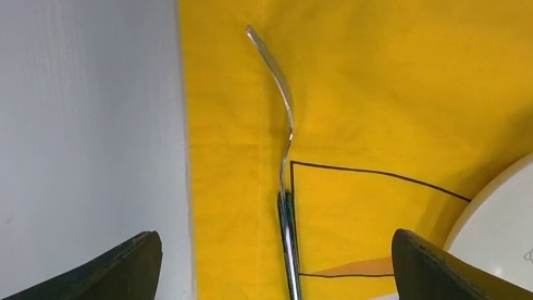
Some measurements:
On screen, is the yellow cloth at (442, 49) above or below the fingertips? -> above
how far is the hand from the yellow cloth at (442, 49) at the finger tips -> 0.153 meters
